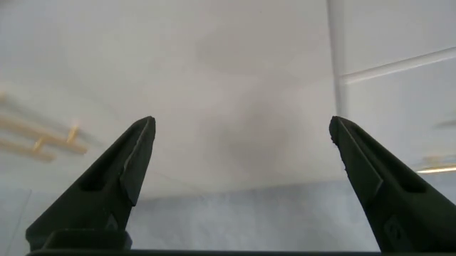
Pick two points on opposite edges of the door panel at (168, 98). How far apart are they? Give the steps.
Real size ~ 36.5 cm
Edges: (17, 98), (333, 98)
Size in pixels = 333 - 17 = 316 px
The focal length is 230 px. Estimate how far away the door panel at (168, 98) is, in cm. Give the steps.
Distance from the camera = focal length * real size / size in pixels = 230 * 36.5 / 316 = 26.6 cm
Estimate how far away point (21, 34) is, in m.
0.186
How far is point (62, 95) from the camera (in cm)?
25.9
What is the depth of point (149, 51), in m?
0.207
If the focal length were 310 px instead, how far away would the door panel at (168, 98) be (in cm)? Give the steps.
Distance from the camera = focal length * real size / size in pixels = 310 * 36.5 / 316 = 35.8 cm
